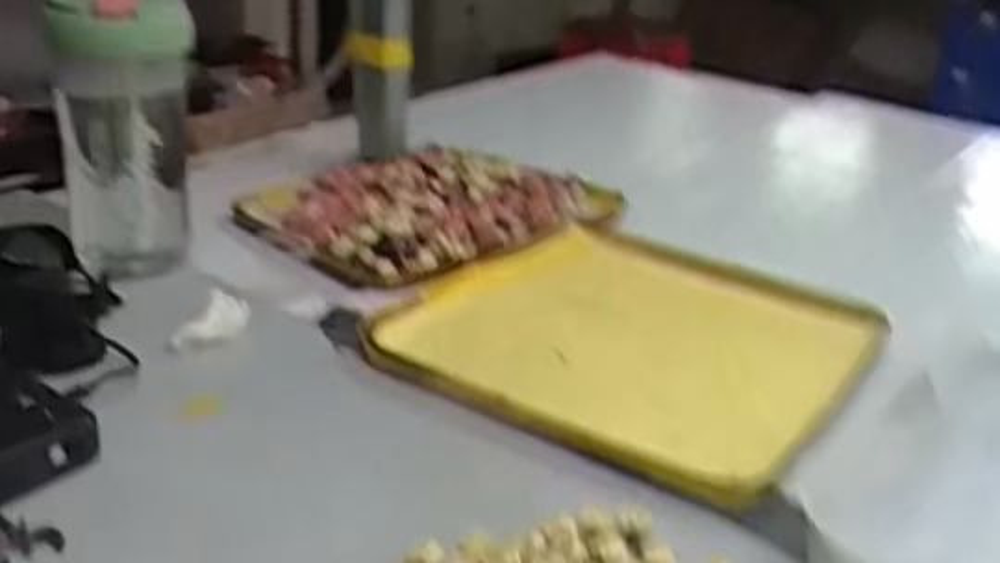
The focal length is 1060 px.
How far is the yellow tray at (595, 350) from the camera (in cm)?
62.2
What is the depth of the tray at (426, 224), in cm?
78.6
